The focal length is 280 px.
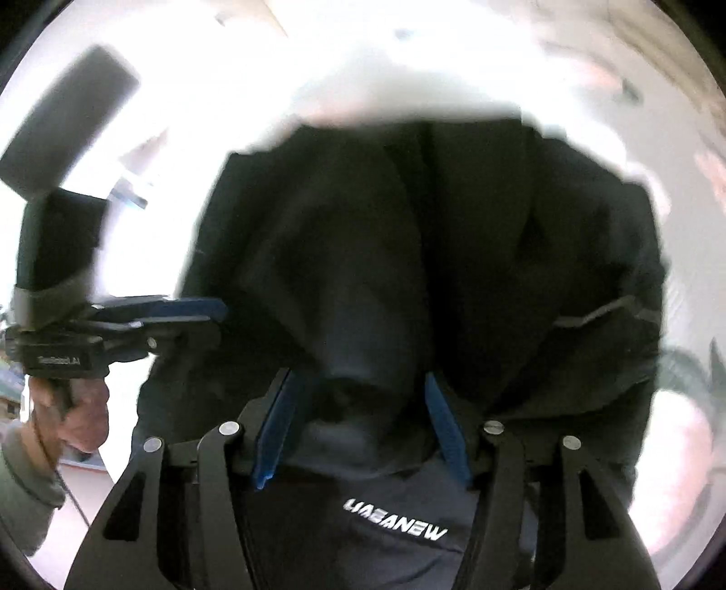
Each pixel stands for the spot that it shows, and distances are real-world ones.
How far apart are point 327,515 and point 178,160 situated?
2.886 feet

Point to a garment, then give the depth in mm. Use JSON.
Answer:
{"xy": [395, 527], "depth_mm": 141}

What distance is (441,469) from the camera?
15.0 cm

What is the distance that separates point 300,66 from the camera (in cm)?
55.9

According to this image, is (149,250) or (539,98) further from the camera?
(149,250)

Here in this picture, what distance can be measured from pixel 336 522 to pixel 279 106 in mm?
666

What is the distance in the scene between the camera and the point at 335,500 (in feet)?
0.54

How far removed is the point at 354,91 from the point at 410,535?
58.7 cm

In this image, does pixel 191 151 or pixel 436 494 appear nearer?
pixel 436 494

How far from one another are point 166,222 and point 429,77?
57.2 cm

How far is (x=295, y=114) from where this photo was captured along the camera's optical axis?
1.360ft

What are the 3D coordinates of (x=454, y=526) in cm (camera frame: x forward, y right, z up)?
(12.8, 6.3, -14.9)

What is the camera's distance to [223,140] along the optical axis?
500 mm

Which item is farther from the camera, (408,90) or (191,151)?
(191,151)

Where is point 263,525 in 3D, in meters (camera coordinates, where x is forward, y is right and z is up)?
(0.169, -0.083, -0.196)

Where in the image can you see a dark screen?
[68, 136]

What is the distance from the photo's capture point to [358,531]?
147mm

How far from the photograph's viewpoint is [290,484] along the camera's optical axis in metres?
0.18

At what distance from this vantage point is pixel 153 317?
123 millimetres
